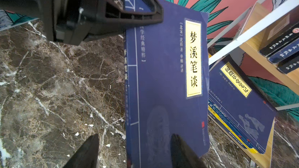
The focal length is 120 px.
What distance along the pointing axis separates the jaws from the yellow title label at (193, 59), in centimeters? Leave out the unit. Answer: 9.3
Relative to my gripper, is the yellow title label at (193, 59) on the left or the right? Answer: right
